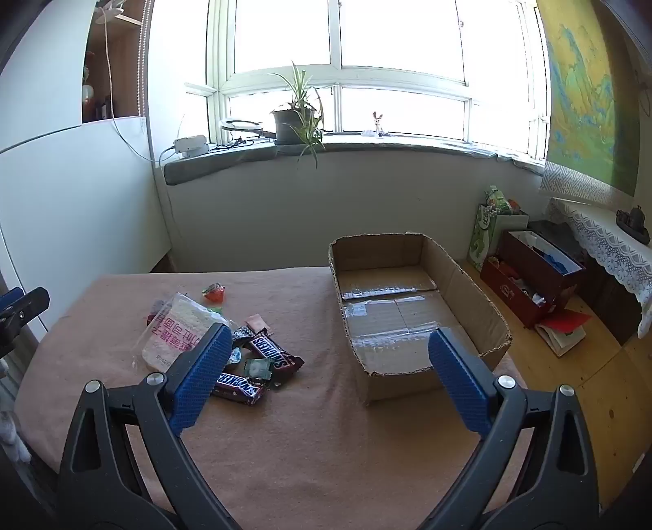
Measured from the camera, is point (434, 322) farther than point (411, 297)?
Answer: no
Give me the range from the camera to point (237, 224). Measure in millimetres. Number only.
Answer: 810
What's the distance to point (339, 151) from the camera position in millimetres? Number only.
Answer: 721
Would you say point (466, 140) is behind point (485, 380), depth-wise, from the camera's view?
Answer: yes
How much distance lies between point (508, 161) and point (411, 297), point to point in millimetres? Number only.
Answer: 798
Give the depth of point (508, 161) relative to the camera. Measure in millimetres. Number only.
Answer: 727
